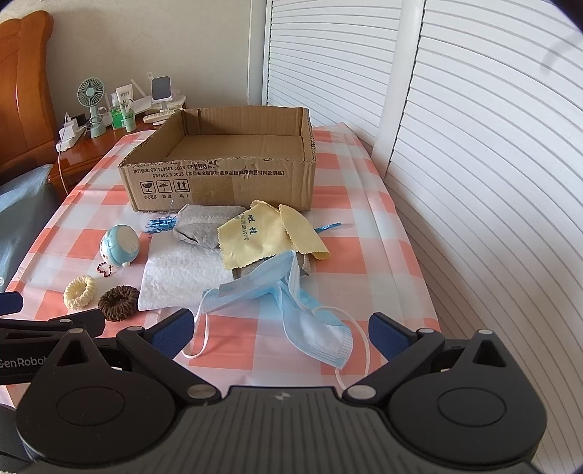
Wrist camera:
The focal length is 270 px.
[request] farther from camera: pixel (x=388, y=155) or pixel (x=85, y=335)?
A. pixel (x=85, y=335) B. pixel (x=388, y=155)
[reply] B
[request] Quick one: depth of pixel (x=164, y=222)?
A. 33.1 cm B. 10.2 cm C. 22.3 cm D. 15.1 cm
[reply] A
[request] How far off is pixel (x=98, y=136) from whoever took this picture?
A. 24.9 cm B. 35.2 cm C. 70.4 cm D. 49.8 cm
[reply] C
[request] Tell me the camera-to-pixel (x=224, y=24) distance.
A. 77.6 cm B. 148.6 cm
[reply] A
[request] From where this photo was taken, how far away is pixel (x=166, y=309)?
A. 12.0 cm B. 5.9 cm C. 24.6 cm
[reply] C
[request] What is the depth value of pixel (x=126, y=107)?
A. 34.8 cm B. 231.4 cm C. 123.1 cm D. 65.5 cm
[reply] D
